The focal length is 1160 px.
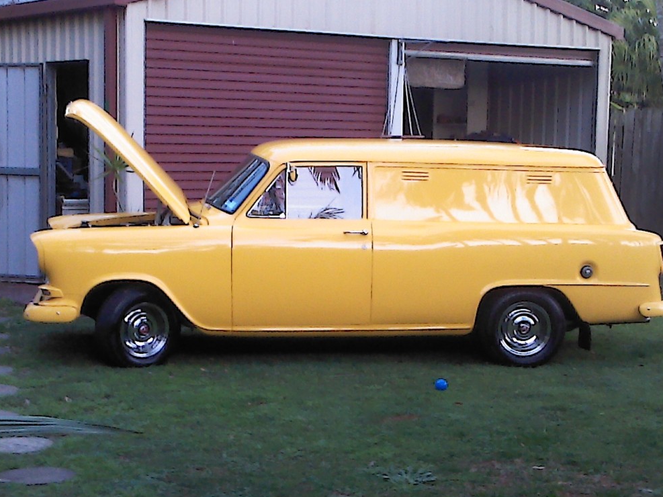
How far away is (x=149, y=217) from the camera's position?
8.98 m

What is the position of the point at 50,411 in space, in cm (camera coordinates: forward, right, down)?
(687, -167, 97)

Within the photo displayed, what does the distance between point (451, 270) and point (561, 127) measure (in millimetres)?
8254

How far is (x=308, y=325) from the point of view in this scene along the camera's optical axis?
826 cm

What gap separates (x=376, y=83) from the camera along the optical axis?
44.5ft

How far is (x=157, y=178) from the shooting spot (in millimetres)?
8143

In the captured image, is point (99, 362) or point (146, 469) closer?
point (146, 469)

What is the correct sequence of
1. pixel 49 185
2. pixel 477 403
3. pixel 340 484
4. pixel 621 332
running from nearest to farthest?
pixel 340 484, pixel 477 403, pixel 621 332, pixel 49 185

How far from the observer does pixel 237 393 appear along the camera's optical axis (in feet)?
24.5

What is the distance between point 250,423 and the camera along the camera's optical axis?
6.70 meters

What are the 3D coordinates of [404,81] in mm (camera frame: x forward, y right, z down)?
(13721, 861, -1981)

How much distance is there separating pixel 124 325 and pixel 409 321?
6.65 ft

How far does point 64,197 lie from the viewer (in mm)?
13078

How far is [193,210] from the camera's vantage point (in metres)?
8.58

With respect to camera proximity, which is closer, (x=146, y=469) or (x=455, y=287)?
(x=146, y=469)

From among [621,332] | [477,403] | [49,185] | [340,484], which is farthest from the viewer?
[49,185]

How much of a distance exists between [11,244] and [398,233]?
5.85 m

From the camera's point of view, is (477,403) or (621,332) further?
(621,332)

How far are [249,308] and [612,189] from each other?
2902 millimetres

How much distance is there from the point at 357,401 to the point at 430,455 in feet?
4.28

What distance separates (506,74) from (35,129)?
7.78m

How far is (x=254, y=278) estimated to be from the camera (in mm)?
8114

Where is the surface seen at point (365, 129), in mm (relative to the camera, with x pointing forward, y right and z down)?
(13619, 404, -1397)
